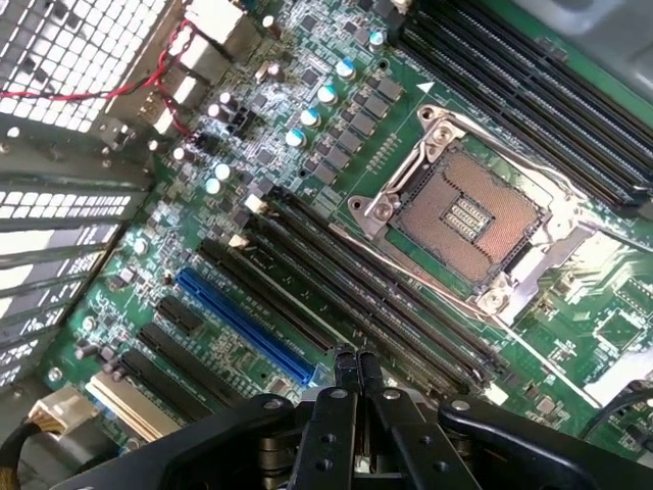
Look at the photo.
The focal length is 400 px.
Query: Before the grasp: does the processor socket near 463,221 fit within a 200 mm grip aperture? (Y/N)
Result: Y.
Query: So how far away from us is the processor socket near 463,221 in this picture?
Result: 200 mm.
